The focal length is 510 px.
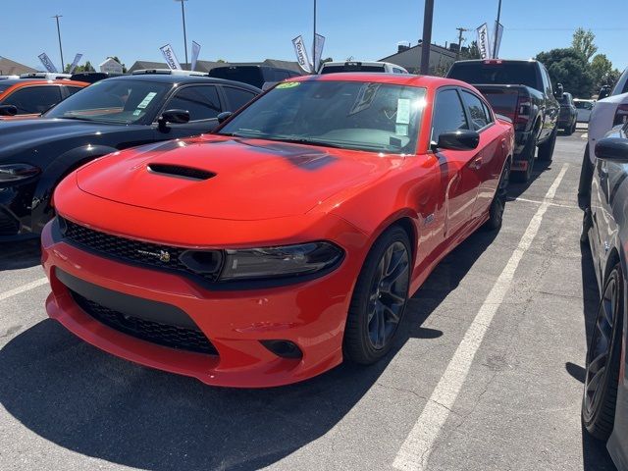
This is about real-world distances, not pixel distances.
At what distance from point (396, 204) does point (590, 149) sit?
4.25 meters

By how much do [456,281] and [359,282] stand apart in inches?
77.1

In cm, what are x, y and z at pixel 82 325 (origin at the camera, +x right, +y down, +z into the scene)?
(-114, 44, 253)

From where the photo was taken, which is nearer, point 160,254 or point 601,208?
point 160,254

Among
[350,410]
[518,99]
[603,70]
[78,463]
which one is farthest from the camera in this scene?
[603,70]

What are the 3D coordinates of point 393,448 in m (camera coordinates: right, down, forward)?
(0.34, 0.92, 2.21)

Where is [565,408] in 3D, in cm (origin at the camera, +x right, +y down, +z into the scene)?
(124, 85, 252)

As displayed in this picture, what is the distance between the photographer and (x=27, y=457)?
6.79 feet

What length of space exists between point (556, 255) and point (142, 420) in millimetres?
4057

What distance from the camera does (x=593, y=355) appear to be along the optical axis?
95.7 inches

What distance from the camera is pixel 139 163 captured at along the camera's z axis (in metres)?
2.88

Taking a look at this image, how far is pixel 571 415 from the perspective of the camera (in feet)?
8.10

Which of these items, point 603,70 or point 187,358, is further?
point 603,70

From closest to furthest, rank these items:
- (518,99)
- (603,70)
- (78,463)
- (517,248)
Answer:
(78,463) → (517,248) → (518,99) → (603,70)

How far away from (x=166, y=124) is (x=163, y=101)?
0.31 metres

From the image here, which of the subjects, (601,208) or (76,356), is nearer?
(76,356)

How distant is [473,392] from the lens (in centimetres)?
264

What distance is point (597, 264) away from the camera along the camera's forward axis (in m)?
3.18

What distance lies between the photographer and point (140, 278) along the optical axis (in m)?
2.19

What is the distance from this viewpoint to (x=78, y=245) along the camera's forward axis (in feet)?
8.14

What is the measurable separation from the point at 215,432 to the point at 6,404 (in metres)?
1.02

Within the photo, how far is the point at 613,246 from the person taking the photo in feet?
7.98

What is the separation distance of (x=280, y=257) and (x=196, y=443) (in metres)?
0.87
